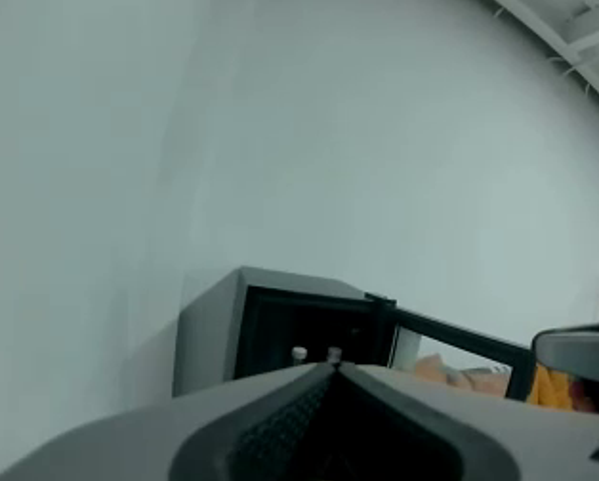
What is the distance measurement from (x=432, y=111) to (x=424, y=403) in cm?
134.8

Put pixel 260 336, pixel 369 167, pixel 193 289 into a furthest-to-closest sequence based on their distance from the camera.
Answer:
pixel 369 167
pixel 193 289
pixel 260 336

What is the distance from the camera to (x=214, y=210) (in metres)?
0.963

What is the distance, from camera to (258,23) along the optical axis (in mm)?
942

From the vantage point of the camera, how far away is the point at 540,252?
1.366 meters

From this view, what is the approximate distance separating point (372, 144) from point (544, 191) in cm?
120.4

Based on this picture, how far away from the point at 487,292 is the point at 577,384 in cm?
136.1

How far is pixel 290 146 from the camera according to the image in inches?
39.59

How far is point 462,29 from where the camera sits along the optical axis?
115.4 centimetres

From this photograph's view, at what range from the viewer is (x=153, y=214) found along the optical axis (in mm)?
856

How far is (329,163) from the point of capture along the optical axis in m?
1.042

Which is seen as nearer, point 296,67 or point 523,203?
point 296,67

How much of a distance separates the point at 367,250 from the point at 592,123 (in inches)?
89.63

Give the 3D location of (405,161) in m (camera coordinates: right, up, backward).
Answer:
(0.437, 0.329, -1.114)

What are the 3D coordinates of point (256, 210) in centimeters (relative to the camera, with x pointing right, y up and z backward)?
(-15.0, 10.2, -99.5)

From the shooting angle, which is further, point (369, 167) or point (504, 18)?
point (504, 18)

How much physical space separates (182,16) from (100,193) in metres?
0.542

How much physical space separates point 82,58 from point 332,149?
84.6cm

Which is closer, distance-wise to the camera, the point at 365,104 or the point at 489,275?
the point at 365,104

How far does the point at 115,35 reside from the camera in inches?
15.27

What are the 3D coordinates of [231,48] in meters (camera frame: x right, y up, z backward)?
(-0.250, 0.666, -0.885)

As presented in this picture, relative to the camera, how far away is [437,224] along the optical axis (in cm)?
116.9

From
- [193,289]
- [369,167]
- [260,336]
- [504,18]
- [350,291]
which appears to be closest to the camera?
[260,336]
